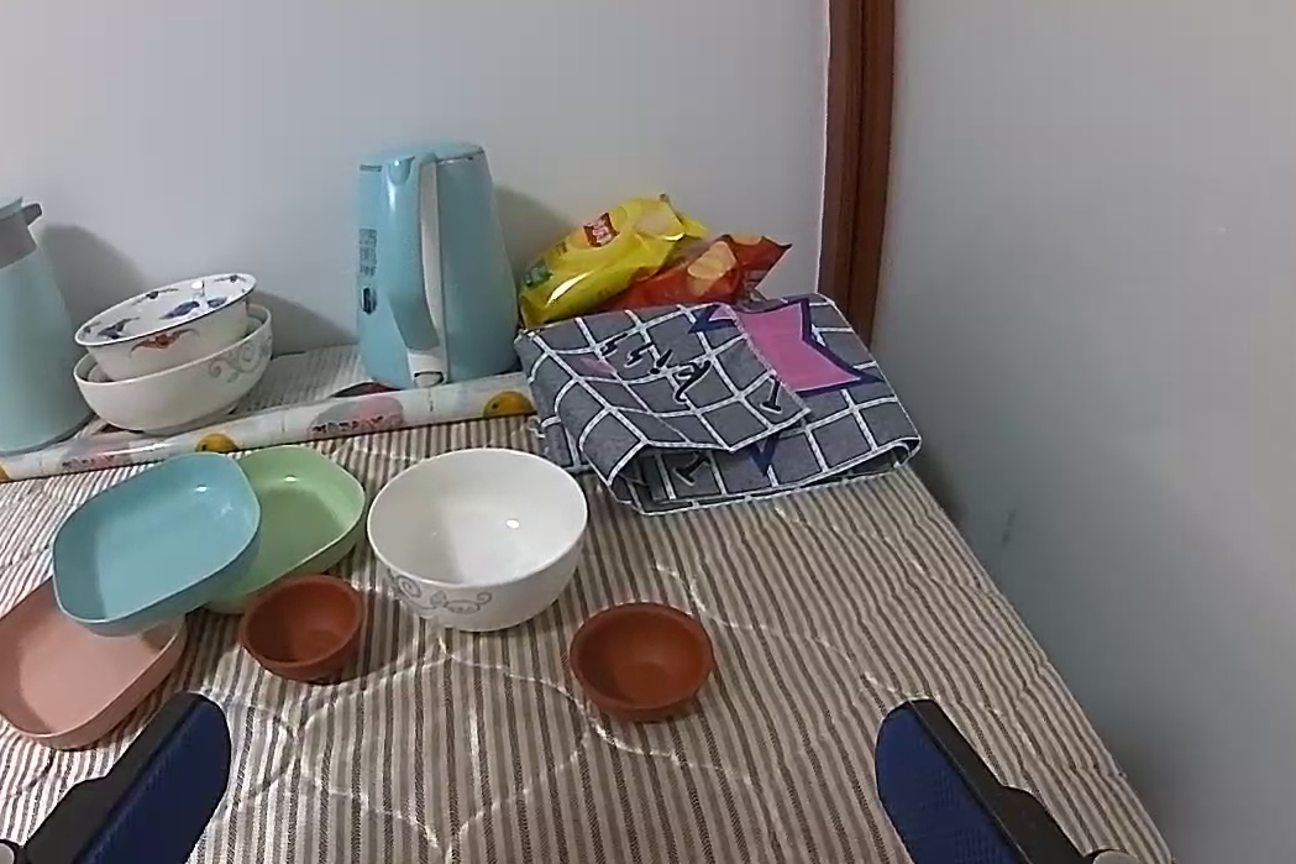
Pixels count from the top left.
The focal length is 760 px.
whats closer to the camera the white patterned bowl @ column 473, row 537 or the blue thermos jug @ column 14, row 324 The white patterned bowl.
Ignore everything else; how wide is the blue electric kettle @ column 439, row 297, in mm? 125 millimetres.
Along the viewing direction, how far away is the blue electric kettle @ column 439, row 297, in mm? 591 millimetres.
